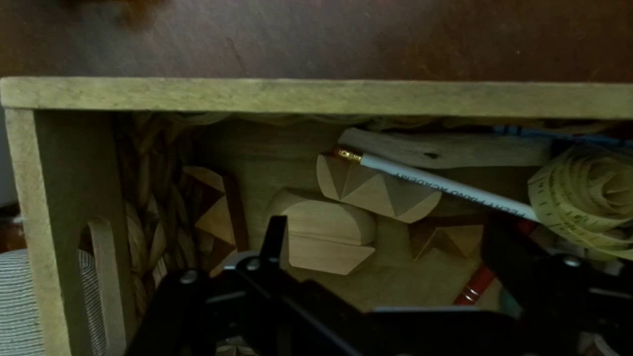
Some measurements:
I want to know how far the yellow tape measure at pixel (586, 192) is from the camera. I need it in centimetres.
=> Approx. 17.4 cm.
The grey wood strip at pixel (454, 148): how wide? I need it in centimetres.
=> Approx. 2.0 cm.
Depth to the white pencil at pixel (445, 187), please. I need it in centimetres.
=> Approx. 20.6 cm.
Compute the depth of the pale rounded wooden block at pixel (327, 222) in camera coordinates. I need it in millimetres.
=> Approx. 217 mm.
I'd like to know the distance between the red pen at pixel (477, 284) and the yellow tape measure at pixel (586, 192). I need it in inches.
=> Approx. 3.5 in.
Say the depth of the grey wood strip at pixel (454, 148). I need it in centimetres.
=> Approx. 20.5 cm.
